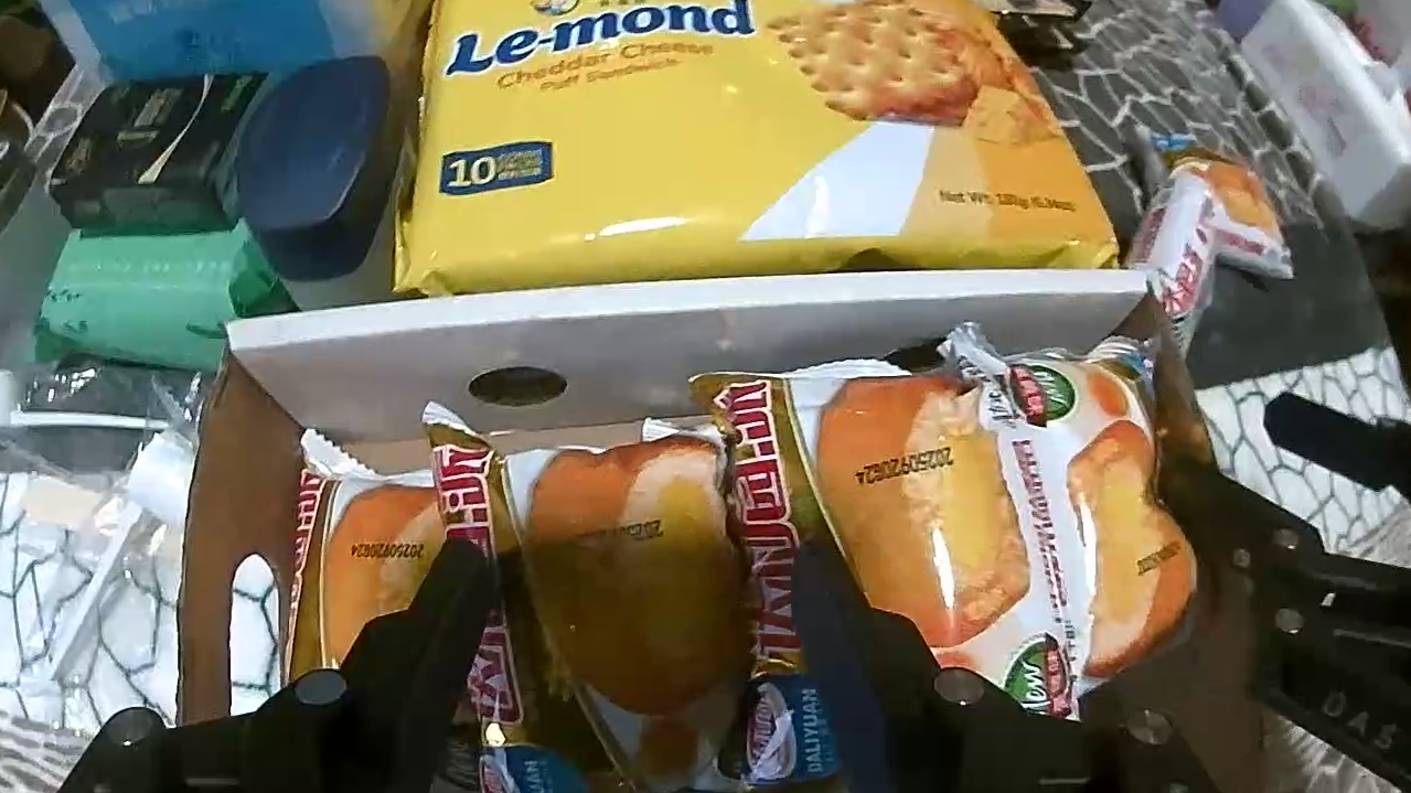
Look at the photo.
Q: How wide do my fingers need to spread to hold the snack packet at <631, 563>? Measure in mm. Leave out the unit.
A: 37
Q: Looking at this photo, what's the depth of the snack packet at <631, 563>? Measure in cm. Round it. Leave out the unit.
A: 12
